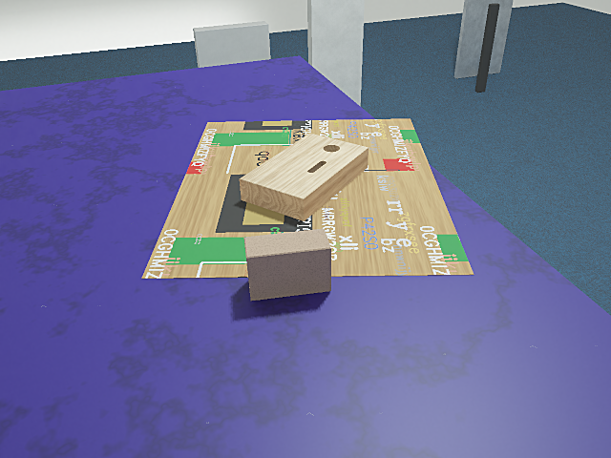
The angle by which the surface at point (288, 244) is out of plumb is 90°.
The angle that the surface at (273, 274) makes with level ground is 90°.
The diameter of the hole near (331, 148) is 20 millimeters.
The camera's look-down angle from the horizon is 34°.
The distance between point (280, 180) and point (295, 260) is 154 millimeters.
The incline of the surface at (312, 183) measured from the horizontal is 1°.
